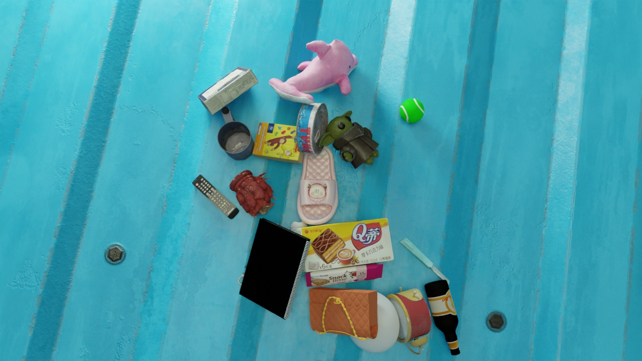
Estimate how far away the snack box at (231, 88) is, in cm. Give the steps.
Edge pixels: (204, 106), (252, 71)
Actual size ≈ 15.4 cm
Size in pixels = √((252 - 204)² + (106 - 71)²) = 59 px
Focal length ≈ 460 px
Distance = focal length · actual size / size in pixels = 460 · 15.4 / 59 = 120.1 cm
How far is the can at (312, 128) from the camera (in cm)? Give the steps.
Edge pixels: (315, 102), (306, 152)
Actual size ≈ 12.9 cm
Size in pixels = √((315 - 306)² + (152 - 102)²) = 51 px
Distance = focal length · actual size / size in pixels = 460 · 12.9 / 51 = 116.4 cm
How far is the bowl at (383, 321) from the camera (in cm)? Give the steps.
Edge pixels: (390, 300), (362, 349)
Actual size ≈ 13.7 cm
Size in pixels = √((390 - 362)² + (349 - 300)²) = 56 px
Distance = focal length · actual size / size in pixels = 460 · 13.7 / 56 = 112.5 cm
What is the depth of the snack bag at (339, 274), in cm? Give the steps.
Edge pixels: (305, 280), (382, 270)
Actual size ≈ 19.6 cm
Size in pixels = √((382 - 305)² + (280 - 270)²) = 78 px
Distance = focal length · actual size / size in pixels = 460 · 19.6 / 78 = 115.6 cm
